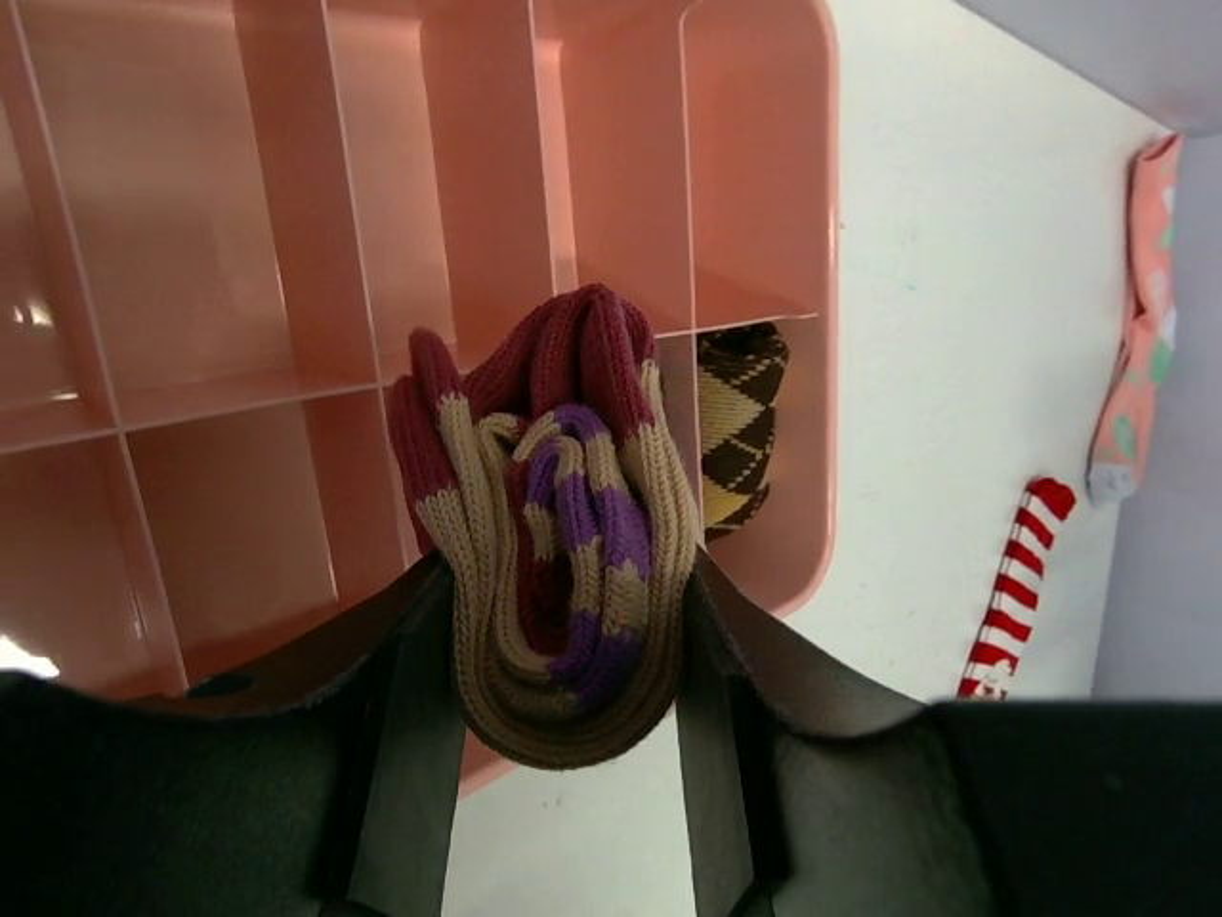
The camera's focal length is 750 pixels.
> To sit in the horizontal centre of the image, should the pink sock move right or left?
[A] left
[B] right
[A]
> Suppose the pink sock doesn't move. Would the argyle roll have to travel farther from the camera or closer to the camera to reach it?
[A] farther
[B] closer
[A]
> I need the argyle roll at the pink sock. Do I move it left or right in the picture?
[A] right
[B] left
[A]
